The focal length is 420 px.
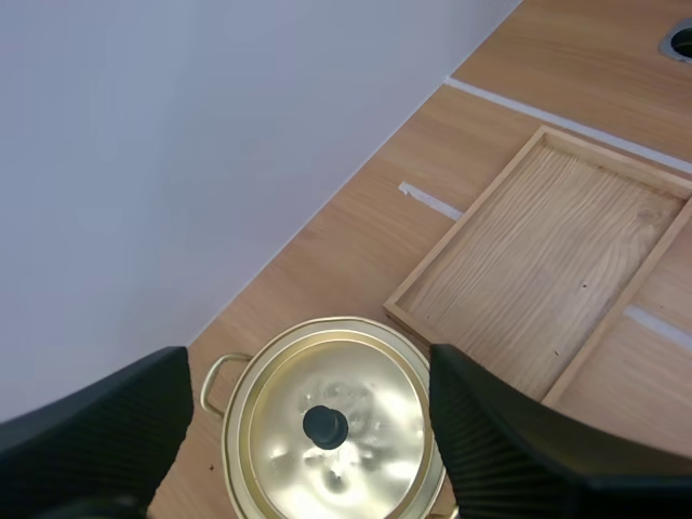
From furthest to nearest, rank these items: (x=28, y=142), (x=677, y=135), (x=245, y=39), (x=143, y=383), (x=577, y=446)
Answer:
(x=677, y=135)
(x=245, y=39)
(x=28, y=142)
(x=143, y=383)
(x=577, y=446)

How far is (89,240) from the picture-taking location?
30.1 centimetres

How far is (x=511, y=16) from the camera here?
559 mm

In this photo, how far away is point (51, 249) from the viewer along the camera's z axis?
0.934 feet

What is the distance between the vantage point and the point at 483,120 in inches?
19.18

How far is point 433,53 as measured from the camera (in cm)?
49.0

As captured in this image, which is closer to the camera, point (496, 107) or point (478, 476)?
point (478, 476)

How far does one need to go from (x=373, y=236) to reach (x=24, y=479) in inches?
15.64

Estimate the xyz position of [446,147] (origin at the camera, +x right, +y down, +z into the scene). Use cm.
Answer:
(10.6, -12.7, 48.2)

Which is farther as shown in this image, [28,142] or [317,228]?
[317,228]

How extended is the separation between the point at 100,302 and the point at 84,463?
30.6 centimetres

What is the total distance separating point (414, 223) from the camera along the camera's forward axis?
0.45 meters

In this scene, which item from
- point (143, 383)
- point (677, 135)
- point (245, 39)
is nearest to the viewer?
point (143, 383)

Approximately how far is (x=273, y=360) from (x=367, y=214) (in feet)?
0.66

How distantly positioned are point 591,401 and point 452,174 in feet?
0.84

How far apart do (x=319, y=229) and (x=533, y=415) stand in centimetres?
40.7

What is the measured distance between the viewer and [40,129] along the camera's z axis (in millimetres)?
243

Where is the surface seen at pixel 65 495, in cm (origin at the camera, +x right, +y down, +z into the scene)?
(-4.8, 4.0, 6.9)

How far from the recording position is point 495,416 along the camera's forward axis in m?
0.07

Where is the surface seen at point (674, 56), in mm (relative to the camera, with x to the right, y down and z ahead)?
(358, -226, 466)

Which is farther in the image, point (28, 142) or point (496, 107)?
point (496, 107)

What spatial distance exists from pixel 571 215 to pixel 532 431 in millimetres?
383

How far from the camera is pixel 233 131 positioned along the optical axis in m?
0.34
